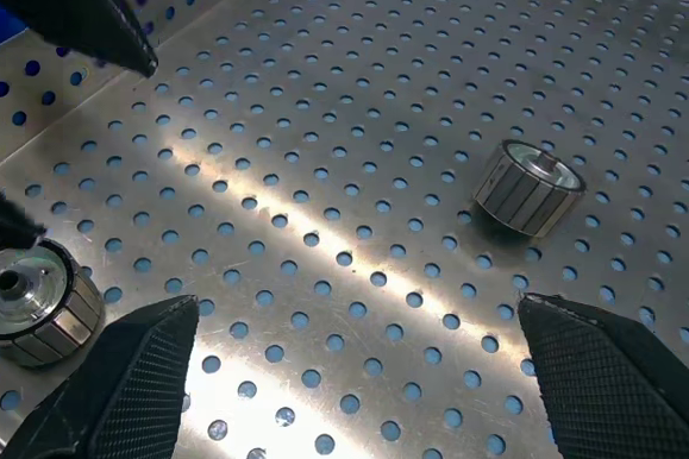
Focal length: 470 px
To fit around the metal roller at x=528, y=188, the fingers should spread 3.6 cm.
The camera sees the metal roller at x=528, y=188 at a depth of 18.5 cm.
